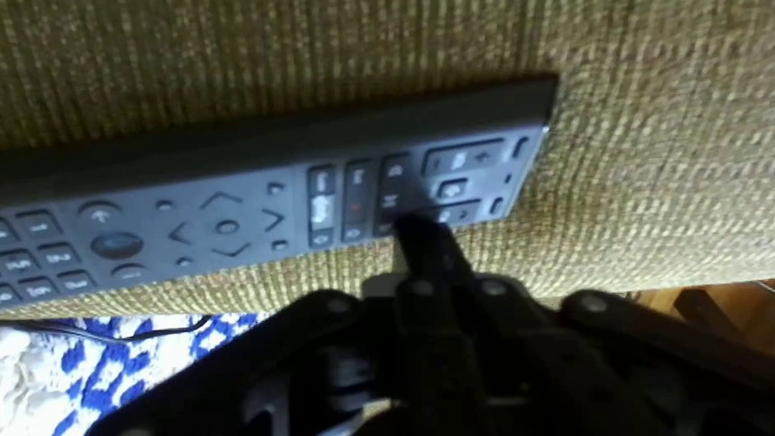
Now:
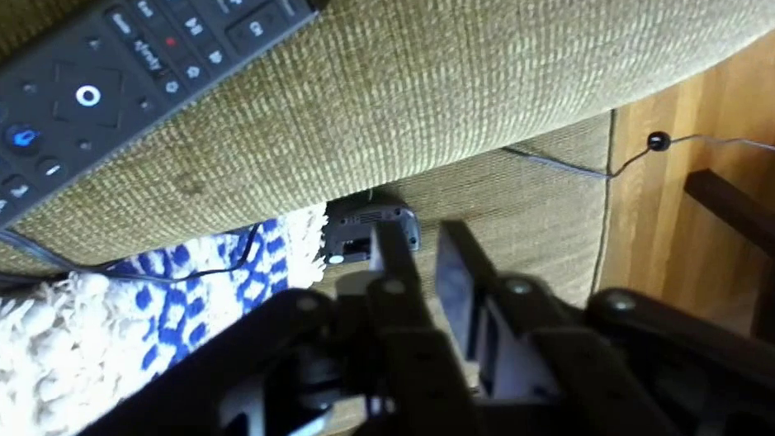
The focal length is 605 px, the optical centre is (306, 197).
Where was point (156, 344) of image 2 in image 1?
[76, 410]
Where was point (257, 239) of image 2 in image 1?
hidden
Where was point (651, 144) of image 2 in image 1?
hidden
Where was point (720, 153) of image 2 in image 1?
hidden
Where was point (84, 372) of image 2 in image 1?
out of view
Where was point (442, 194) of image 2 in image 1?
hidden
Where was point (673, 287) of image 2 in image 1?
hidden
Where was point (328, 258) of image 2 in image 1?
hidden
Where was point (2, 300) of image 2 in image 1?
out of view
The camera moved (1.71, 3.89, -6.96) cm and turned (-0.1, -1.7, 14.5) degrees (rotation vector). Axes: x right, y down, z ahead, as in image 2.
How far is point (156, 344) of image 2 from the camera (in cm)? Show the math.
Match in image 1: (76, 410)
Lens distortion: small
Without the rotation = (76, 410) rotated by (0.1, 1.7, -14.5) degrees = (156, 455)
Parallax in y = 455 - 344 = 111 px
Pixels from centre = 455 - 197 = 258 px
Depth = (focal length · move down - pixels from centre · move ahead) / parallax = (605 · 3.89 - 258 · (-6.96)) / 111 = (2353.45 - (-1795.68)) / 111 = 4149.13 / 111 = 37.4 cm
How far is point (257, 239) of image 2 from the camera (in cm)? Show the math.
Match in image 1: hidden, so can't triangulate
Estimated depth ≈ 51.1 cm
